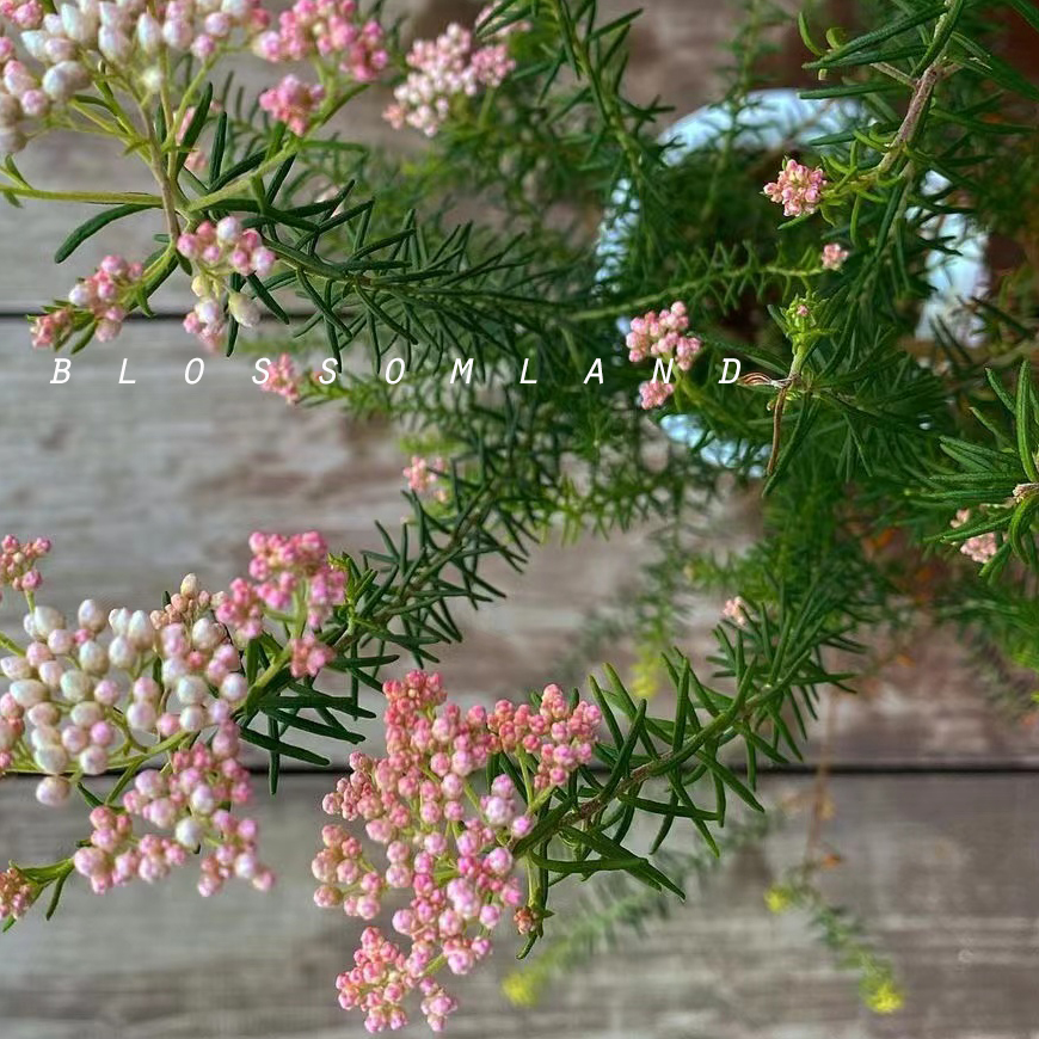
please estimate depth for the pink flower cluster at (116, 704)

Around 40.1 cm.

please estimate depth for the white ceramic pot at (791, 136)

Around 61.8 cm.

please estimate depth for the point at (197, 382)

Around 71.6 cm.

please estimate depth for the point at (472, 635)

Around 71.7 cm.

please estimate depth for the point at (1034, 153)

Around 57.9 cm.

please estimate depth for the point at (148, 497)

Around 72.3 cm.

